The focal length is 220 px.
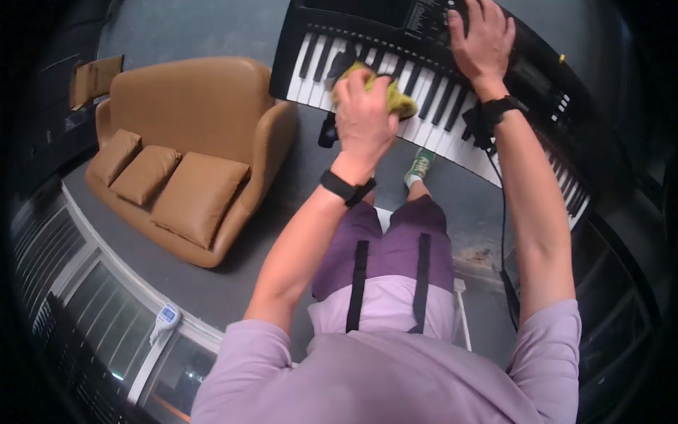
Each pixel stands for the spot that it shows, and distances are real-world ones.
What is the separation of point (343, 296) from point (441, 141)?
0.415 metres

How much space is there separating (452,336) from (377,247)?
1.045 feet

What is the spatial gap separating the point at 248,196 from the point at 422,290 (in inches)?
30.79

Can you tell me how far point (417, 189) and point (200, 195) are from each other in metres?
1.058

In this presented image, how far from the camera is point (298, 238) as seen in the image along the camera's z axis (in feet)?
1.035

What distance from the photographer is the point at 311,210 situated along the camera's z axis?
0.317 m

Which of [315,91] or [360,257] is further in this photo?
[360,257]

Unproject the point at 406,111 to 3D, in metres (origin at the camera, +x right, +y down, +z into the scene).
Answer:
(0.108, -0.162, 0.316)

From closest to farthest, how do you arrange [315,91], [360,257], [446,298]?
[315,91]
[446,298]
[360,257]

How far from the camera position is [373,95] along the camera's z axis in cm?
27.5

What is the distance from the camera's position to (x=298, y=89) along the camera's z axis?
1.188ft

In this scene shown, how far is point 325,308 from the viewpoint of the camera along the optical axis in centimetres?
51.0

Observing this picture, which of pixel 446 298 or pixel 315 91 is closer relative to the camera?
pixel 315 91

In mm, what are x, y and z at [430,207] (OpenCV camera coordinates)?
(326, -14, 737)

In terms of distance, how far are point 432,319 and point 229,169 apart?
1.024 m

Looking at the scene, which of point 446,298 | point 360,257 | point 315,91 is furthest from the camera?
point 360,257

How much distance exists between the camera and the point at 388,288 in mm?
479

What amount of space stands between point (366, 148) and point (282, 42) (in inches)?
10.60

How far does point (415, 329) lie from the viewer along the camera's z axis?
37.1 cm

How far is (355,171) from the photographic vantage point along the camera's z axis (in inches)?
12.21

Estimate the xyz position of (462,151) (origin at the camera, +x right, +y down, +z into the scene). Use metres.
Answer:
(0.234, -0.115, 0.359)

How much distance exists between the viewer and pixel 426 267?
51.8cm
